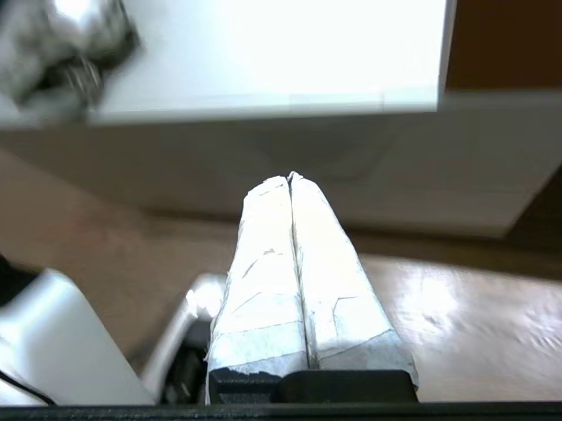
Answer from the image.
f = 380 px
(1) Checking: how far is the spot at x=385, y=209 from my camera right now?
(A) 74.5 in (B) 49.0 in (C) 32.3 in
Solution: (C) 32.3 in
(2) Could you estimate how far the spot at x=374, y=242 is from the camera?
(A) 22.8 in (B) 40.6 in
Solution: (B) 40.6 in
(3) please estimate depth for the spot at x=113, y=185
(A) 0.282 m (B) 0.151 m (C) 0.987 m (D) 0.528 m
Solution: (C) 0.987 m
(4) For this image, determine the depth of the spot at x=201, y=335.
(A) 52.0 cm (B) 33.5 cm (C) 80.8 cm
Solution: (C) 80.8 cm
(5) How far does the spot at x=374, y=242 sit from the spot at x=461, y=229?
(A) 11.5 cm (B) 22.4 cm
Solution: (B) 22.4 cm
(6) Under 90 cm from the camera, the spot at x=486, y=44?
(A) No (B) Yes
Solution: (B) Yes
